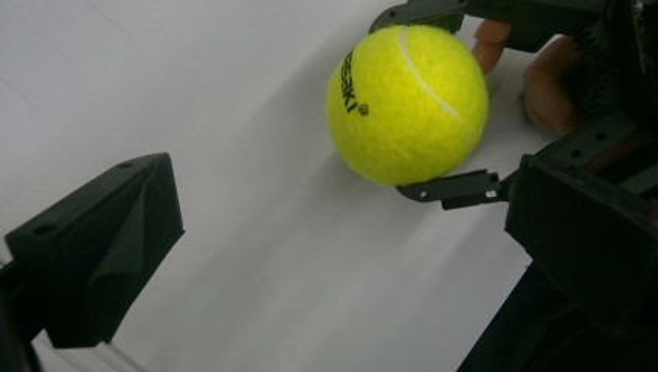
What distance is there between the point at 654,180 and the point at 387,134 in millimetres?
96

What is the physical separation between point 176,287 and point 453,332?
0.538 ft

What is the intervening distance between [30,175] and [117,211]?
0.515ft

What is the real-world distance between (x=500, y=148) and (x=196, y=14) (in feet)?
0.668

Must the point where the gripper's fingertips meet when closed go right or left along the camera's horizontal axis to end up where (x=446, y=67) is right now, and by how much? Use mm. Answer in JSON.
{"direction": "right", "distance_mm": 36}

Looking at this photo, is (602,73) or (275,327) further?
(275,327)

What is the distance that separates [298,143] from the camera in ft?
0.646

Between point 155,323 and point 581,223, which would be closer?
point 581,223

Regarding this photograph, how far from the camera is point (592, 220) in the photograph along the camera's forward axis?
0.212 feet

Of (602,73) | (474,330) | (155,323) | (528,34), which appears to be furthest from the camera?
(474,330)

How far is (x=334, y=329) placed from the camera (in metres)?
0.193

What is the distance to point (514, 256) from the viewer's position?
0.707 feet

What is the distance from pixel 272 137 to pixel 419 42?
0.102 metres

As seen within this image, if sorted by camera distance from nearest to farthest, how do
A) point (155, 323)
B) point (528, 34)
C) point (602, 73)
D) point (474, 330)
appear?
1. point (602, 73)
2. point (528, 34)
3. point (155, 323)
4. point (474, 330)

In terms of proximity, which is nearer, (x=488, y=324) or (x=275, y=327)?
(x=275, y=327)

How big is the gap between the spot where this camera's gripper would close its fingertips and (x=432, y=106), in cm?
3.9

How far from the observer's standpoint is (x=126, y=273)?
2.62 inches

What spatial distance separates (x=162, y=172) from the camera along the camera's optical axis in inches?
2.98

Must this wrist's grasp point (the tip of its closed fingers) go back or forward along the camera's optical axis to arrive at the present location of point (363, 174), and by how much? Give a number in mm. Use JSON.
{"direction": "forward", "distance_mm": 30}

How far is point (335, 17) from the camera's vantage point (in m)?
0.206

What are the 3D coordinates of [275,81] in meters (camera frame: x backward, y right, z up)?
(-0.197, -0.031, 0.062)

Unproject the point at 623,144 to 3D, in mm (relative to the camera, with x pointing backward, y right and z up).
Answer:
(-126, 111, 16)

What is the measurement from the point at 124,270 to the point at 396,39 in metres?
0.109

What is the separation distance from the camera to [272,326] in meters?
0.187

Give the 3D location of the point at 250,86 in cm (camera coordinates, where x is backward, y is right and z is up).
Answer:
(-19.4, -4.5, 5.8)

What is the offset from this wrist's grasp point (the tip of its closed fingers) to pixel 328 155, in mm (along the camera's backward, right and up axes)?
(-92, -5, 13)

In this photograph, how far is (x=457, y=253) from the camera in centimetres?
20.9
